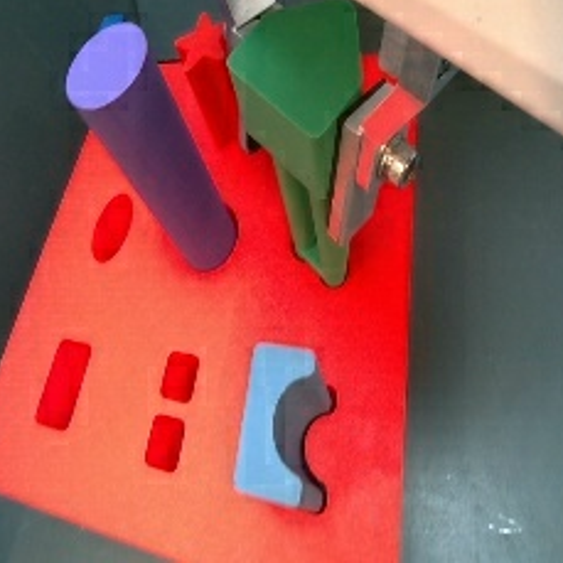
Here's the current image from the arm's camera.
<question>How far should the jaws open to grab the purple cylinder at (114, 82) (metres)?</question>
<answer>0.03 metres</answer>
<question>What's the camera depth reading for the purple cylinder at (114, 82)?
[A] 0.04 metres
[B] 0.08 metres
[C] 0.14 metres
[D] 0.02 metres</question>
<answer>[C] 0.14 metres</answer>
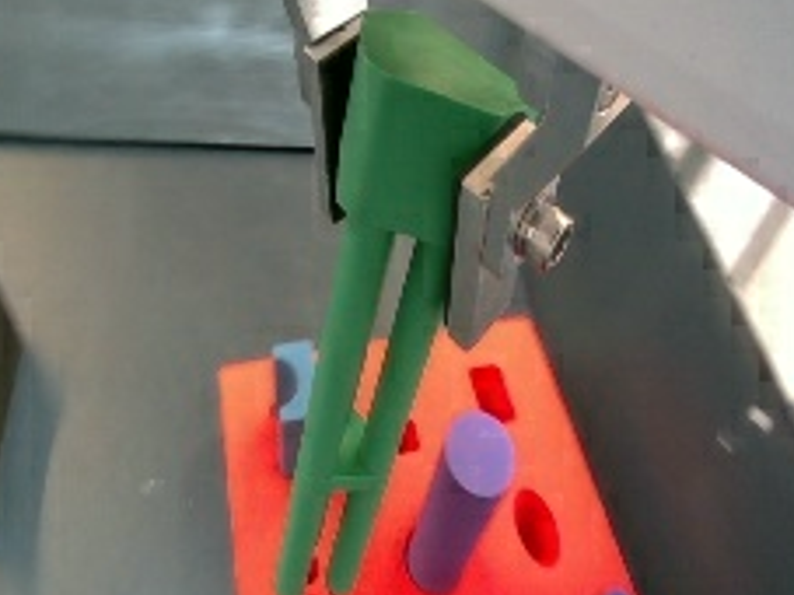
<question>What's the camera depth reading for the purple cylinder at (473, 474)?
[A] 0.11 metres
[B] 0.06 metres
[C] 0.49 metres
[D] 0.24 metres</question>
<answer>[D] 0.24 metres</answer>
